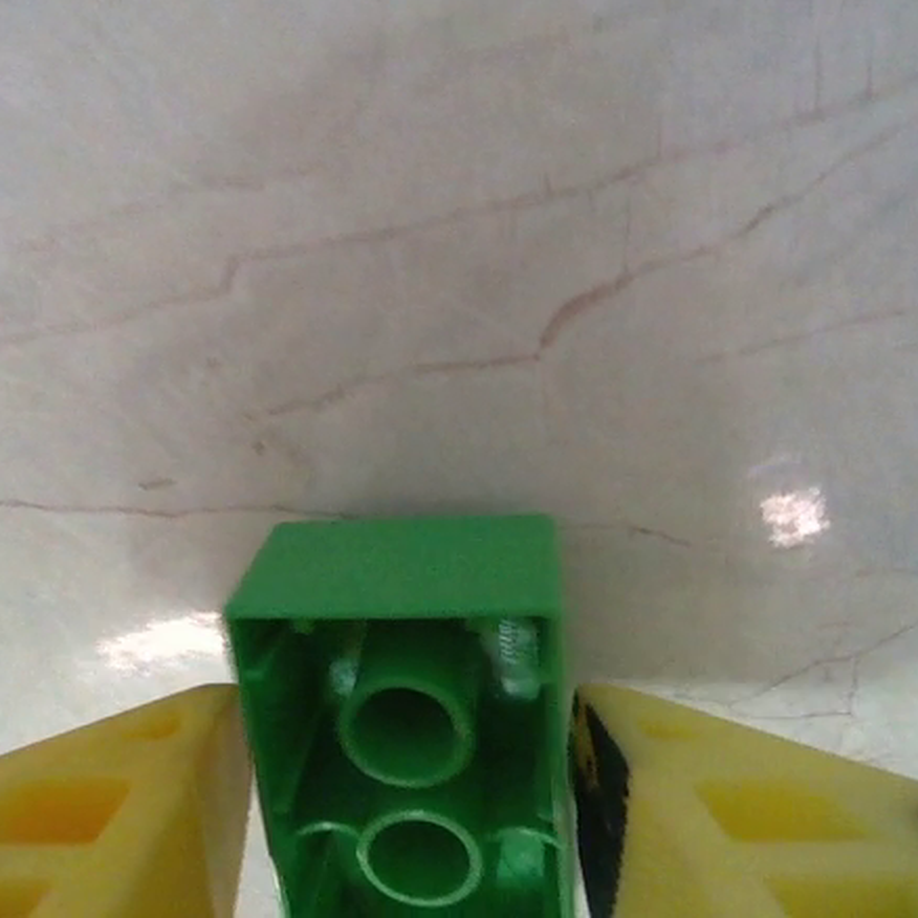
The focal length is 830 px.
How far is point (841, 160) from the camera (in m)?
0.079
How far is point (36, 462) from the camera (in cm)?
10.1
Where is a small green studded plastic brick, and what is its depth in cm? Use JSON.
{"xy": [395, 640], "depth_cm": 8.3}
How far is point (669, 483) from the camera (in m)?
0.092
